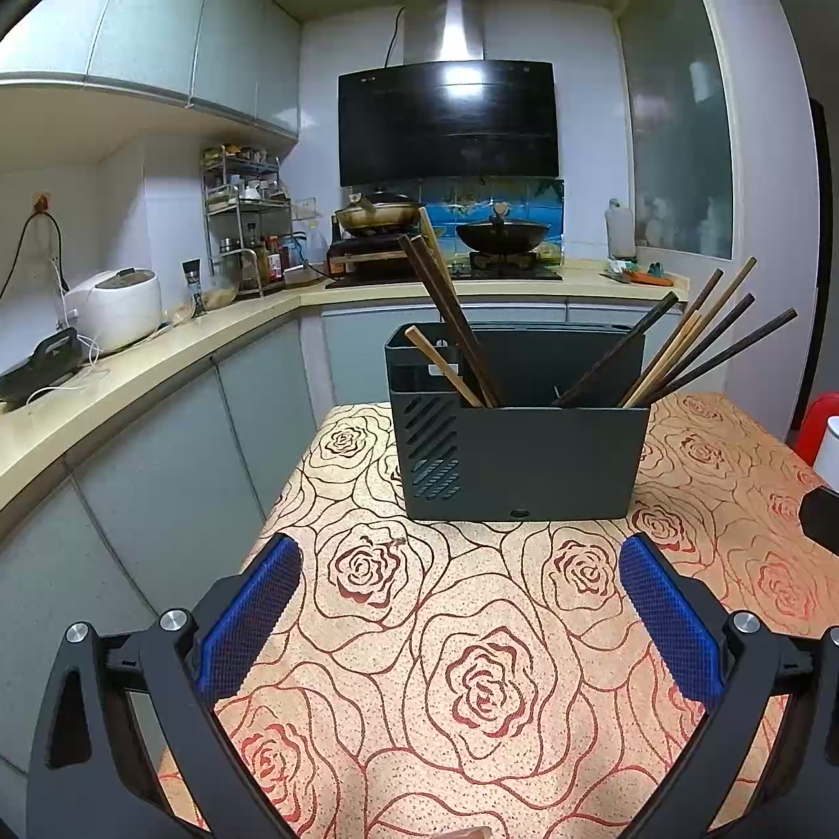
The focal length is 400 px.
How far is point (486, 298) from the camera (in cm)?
108.7
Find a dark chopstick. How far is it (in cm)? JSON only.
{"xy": [670, 298], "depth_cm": 21.9}
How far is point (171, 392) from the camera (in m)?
0.60
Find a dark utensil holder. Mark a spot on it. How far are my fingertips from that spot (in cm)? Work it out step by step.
Where the fingertips would meet: at (455, 532), depth ≈ 13.1 cm
Dark utensil holder: at (523, 461), depth ≈ 32.0 cm
Forward = object depth - fingertip depth = 32.0 - 13.1 = 18.9 cm
Right of the fingertips ≈ 5.5 cm
Down from the fingertips ≈ -0.8 cm
Straight-line distance = √(forward² + right² + down²) = √(18.9² + 5.5² + (-0.8)²) = 19.7 cm
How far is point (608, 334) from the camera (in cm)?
30.5
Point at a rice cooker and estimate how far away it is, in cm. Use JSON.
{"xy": [136, 313], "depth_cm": 73.4}
